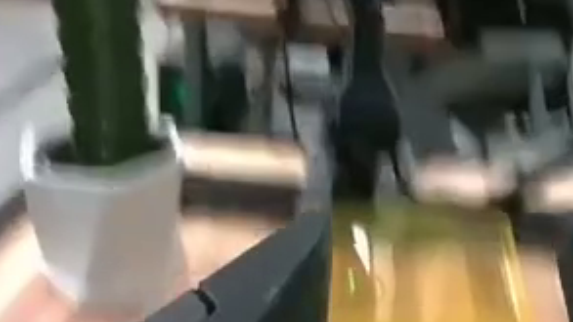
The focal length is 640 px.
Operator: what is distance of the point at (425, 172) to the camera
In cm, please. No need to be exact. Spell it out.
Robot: Seventy-seven centimetres.
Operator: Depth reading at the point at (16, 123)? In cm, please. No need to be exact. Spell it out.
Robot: Three hundred eight centimetres.
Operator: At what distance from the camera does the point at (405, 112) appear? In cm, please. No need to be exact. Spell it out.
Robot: Seventy centimetres.
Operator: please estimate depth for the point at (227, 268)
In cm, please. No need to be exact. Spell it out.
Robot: Eight centimetres.
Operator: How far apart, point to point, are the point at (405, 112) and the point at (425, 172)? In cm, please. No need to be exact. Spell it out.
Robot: Ten centimetres.
